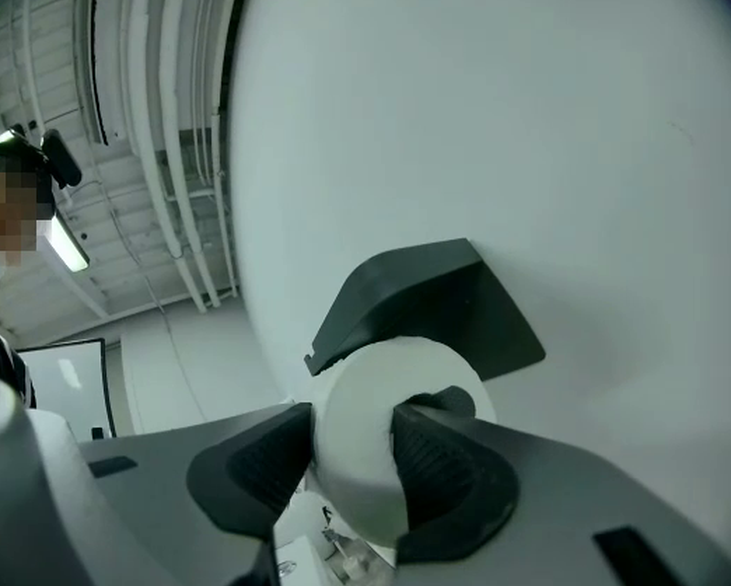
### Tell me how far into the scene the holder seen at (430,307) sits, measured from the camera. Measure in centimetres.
17.8 centimetres

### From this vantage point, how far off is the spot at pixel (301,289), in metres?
0.440 metres

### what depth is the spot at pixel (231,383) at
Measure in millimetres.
1690 millimetres

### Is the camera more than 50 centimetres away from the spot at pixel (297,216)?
no

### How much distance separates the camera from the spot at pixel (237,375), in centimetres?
175.3 centimetres

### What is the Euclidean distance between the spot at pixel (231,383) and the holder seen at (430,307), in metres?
2.172 metres

